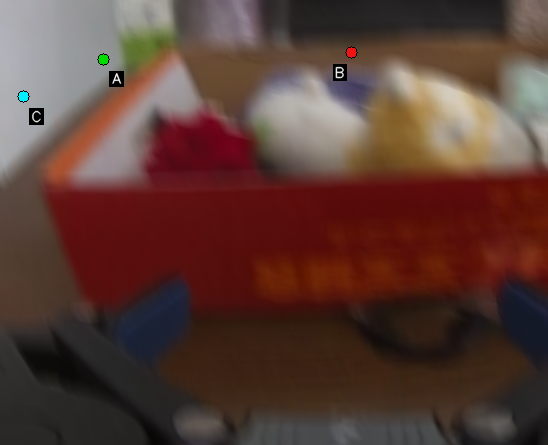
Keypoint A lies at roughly 71.4 cm from the camera.
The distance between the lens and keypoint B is 37.0 cm.
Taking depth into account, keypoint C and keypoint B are 64.4 cm apart.
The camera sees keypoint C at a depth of 76.4 cm.
